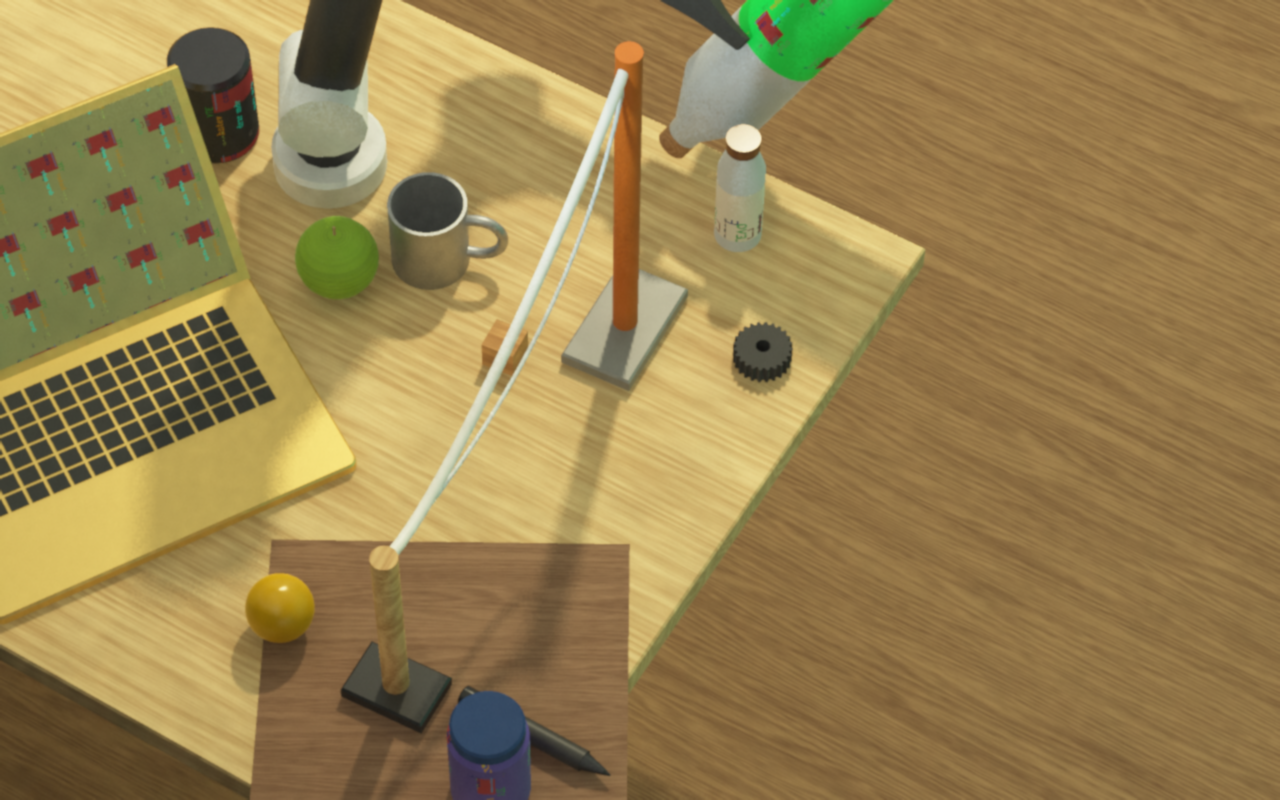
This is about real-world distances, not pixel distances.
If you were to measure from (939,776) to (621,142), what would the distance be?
3.120ft

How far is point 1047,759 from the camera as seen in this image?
3381 mm

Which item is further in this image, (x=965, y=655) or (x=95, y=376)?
(x=965, y=655)

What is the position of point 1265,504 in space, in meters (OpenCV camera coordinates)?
(0.667, 0.111, 3.557)

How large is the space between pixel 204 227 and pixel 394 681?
0.474 meters

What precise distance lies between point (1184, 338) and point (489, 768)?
1.360 meters

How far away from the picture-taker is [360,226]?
2.913 meters

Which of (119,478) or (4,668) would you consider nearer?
(119,478)

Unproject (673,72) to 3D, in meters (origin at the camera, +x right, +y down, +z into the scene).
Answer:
(0.039, -0.381, 3.884)

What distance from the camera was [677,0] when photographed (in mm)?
2854

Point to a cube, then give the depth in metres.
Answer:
(494, 345), 2.878 metres

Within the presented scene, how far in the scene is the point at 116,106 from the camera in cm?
284.2

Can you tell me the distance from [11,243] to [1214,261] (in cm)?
148.2

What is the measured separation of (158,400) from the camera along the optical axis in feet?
9.389

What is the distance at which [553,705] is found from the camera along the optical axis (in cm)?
271.3

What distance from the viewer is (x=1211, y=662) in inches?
135.71

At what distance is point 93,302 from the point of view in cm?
288.5

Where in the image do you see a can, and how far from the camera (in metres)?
[219, 90], 2.938 metres
